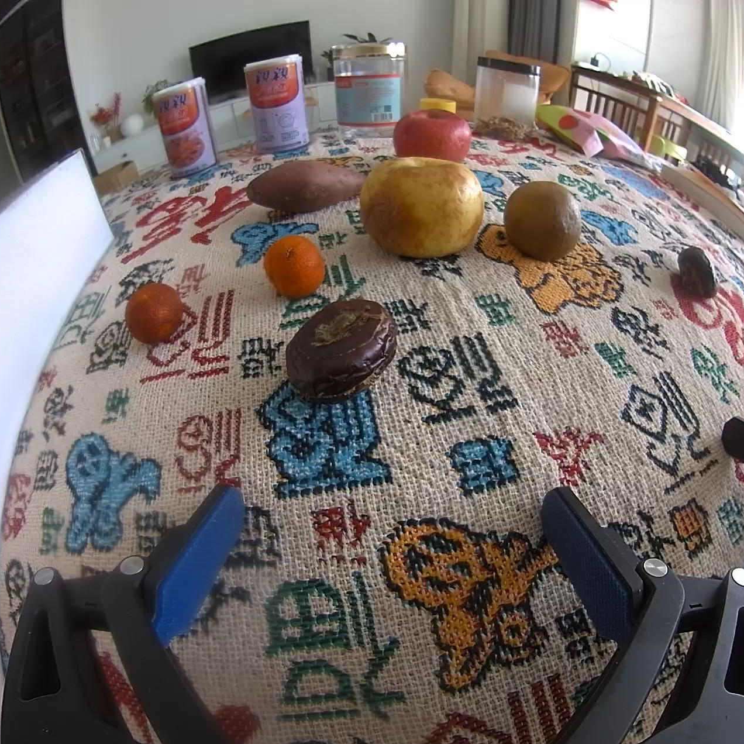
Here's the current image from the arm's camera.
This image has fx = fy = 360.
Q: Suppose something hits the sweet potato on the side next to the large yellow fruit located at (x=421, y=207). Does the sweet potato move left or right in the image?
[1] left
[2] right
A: 1
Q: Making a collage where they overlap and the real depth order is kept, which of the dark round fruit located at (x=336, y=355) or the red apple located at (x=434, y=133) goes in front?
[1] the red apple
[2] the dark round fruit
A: 2
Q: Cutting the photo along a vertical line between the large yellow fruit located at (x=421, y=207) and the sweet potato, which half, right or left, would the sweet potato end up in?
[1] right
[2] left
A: 2
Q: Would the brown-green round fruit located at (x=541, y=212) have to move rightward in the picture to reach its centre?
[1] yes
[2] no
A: 2
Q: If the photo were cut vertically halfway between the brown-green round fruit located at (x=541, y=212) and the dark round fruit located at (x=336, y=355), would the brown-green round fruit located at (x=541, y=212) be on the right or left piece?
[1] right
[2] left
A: 1
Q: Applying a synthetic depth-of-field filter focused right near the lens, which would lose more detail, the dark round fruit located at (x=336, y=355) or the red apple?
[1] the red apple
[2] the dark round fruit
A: 1
